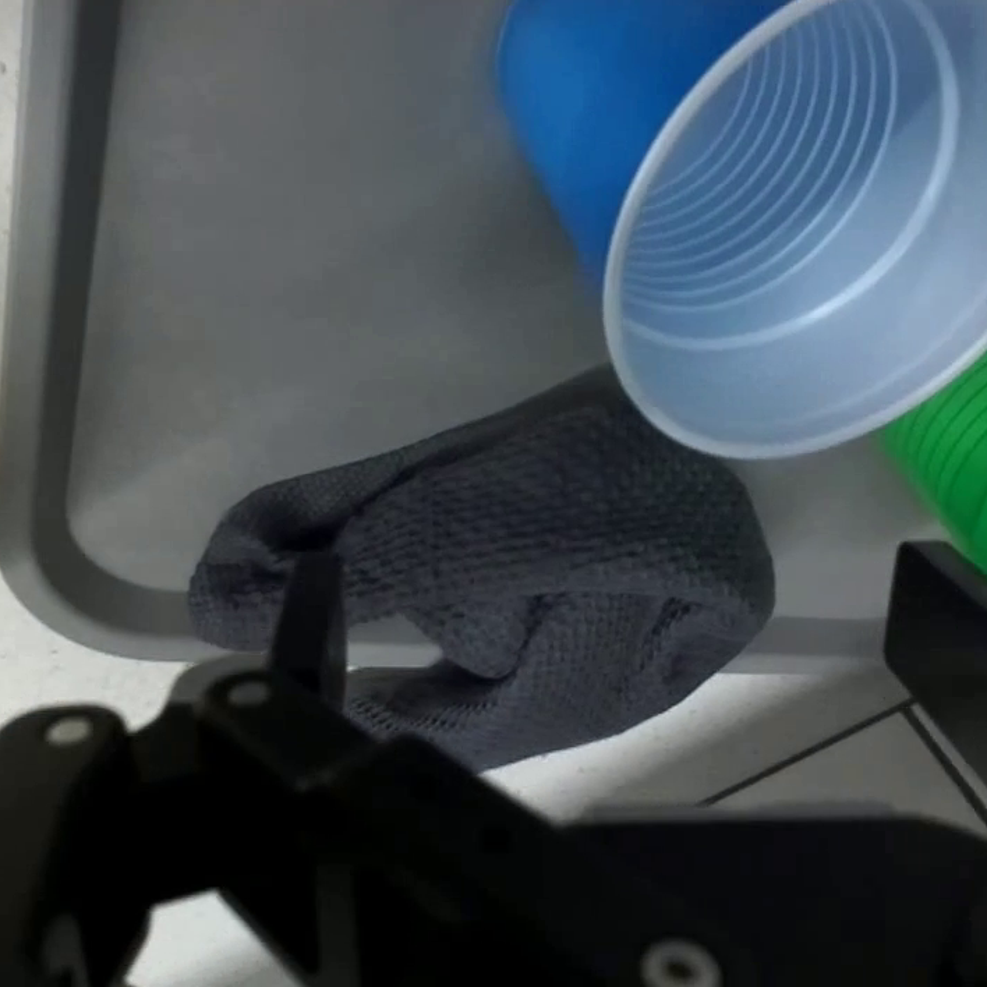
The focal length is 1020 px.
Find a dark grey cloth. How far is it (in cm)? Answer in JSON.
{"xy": [544, 531], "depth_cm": 29.4}
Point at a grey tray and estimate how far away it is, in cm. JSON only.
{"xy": [296, 285], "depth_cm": 29.0}
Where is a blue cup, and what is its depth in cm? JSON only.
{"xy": [810, 145], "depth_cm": 23.1}
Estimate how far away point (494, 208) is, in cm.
29.0
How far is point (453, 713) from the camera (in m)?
0.335
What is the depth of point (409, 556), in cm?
29.7
